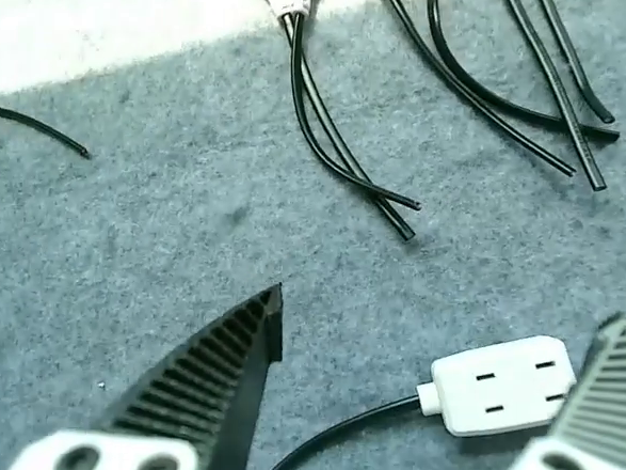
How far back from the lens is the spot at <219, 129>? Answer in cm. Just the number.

23.6

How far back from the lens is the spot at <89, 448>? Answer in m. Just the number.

0.074

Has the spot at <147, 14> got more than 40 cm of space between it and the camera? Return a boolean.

false

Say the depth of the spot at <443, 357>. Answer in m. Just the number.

0.197

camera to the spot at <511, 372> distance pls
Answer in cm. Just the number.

17.6

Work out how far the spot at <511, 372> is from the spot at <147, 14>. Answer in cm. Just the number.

24.6

